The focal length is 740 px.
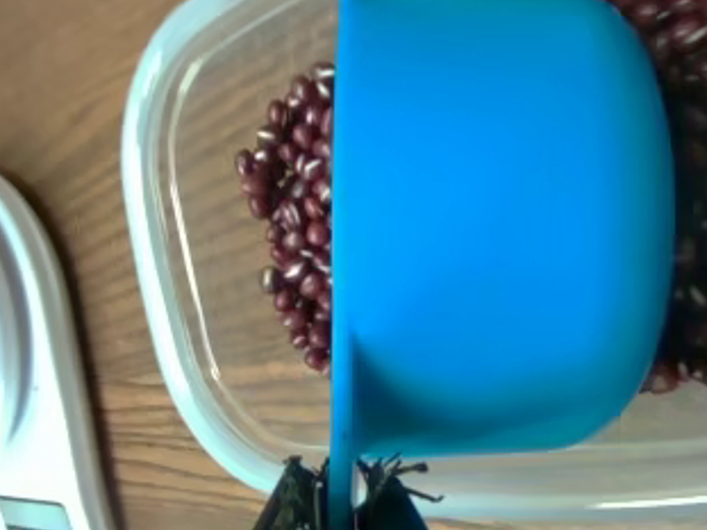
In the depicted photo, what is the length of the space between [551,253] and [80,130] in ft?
0.867

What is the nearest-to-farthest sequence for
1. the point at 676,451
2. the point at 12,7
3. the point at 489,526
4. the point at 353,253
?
the point at 353,253 < the point at 676,451 < the point at 489,526 < the point at 12,7

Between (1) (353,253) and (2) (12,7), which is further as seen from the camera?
(2) (12,7)

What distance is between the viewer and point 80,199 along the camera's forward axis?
0.323m

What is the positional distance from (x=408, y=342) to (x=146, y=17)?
227 millimetres

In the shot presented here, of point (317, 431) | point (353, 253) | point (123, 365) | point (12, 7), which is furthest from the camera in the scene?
point (12, 7)

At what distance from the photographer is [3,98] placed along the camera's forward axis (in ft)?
1.158

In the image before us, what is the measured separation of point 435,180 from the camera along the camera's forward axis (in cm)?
10.3

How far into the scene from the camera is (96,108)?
1.013ft

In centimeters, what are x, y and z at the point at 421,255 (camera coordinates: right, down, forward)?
(0.9, -0.1, 10.2)

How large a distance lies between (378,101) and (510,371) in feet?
0.141

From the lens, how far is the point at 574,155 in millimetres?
105

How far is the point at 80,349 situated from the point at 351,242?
26.8 cm

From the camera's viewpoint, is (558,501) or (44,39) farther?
(44,39)

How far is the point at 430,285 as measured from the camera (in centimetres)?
10.2

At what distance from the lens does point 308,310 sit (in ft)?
0.637

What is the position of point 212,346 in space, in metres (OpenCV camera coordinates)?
(-0.053, 0.031, 0.282)

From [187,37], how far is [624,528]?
0.537 ft

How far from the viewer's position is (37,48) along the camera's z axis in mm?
331

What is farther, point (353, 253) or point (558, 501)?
point (558, 501)

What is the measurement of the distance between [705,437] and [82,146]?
26.3 centimetres

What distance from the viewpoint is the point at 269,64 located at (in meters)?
0.248

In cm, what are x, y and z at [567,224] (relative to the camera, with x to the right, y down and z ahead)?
(3.0, -0.6, 10.4)
